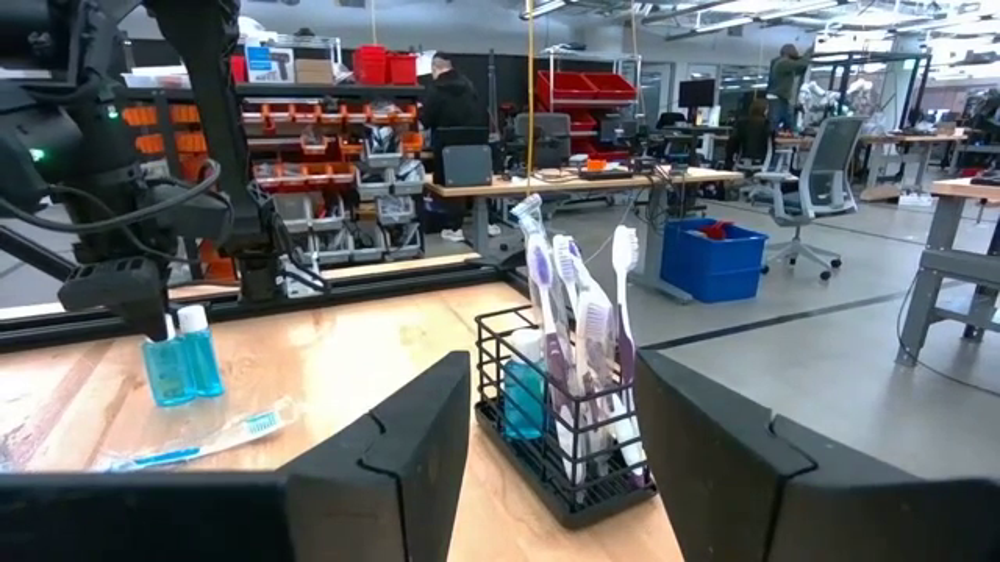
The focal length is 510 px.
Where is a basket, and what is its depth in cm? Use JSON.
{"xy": [585, 501], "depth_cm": 33.9}
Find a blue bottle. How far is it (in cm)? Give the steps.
Location: (196, 334)
Edge pixels: (188, 306), (210, 395)
Span in the image = √((210 − 188)² + (395 − 306)²) = 92 px
Physical span ≈ 9.0 cm
Distance = focal length × physical span ÷ span in the image = 510 × 9.0 ÷ 92 = 49.9 cm
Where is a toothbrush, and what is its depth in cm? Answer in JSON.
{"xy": [272, 420], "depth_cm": 45.3}
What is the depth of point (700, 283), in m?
2.87
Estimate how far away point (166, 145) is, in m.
2.31
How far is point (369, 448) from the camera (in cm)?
6.3
